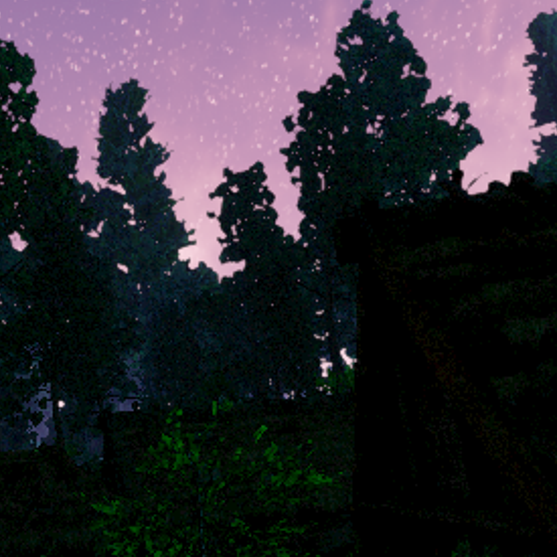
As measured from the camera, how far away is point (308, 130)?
7122 cm

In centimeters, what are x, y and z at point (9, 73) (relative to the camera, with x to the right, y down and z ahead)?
(-2459, -1829, 5892)

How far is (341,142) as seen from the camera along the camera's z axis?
71225 mm

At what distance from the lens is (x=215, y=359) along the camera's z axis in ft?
222

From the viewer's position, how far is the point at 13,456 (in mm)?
19272

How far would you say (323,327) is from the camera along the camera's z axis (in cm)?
7047

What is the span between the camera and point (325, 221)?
69.7 metres

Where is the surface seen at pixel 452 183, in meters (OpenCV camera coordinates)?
(2.32, -1.23, 9.77)

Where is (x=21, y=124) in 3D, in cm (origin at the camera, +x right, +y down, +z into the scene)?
(-2310, -1355, 5752)

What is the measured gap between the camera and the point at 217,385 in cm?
4355

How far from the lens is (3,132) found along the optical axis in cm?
5691

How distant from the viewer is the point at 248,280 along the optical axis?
232ft
